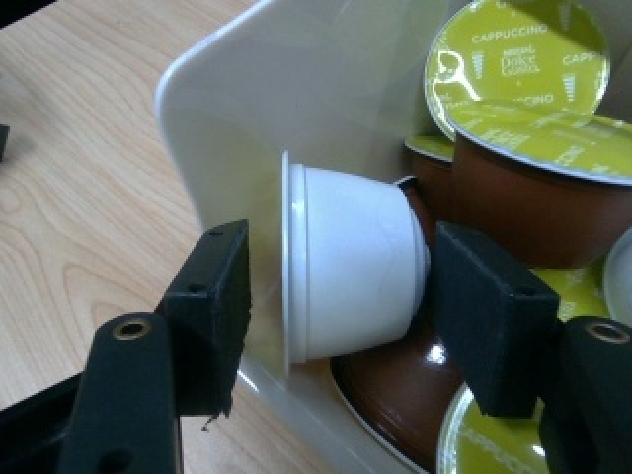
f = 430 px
[request] the depth at the tray wall located at <273, 109>? I need it in centimetres.
[reply] 10.5 centimeters
[request] checking depth order, the spot at pixel <105, 287> or the white capsule located at <348, 261> nearer the camera?
[reply] the white capsule located at <348, 261>
[request] camera to the spot at pixel <457, 445> distance pls
I need it in centimetres.
[reply] 8.7 centimeters
[request] Which is farther away in this picture, the spot at pixel <615, 74> or the spot at pixel <500, 299>?
[reply] the spot at pixel <615, 74>
[request] how far away is the spot at pixel <625, 160> from the camera in this shot
I need it in centimetres.
[reply] 8.8 centimeters
[request] What's the depth of the spot at pixel <178, 245> in this frame? I need it in centimetres.
[reply] 19.3 centimeters
